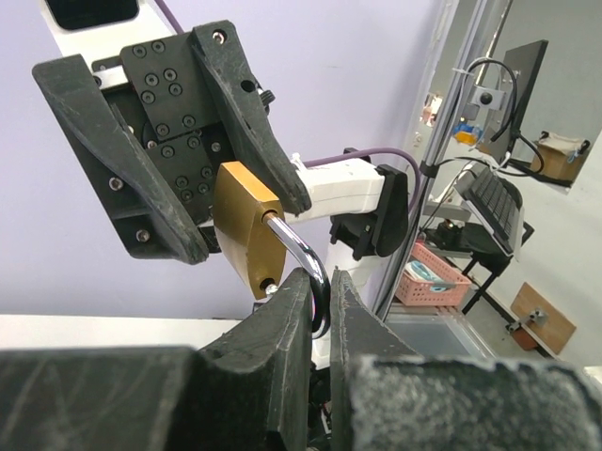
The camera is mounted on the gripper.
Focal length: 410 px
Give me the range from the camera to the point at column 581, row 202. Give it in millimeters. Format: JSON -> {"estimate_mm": 2291}
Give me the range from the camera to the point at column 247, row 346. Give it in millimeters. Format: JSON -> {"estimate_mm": 78}
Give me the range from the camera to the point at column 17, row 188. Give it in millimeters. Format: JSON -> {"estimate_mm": 730}
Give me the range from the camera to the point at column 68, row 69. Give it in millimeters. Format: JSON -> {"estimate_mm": 198}
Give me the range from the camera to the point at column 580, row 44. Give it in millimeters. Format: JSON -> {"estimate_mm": 2405}
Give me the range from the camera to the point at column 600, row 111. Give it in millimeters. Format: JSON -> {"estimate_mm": 2241}
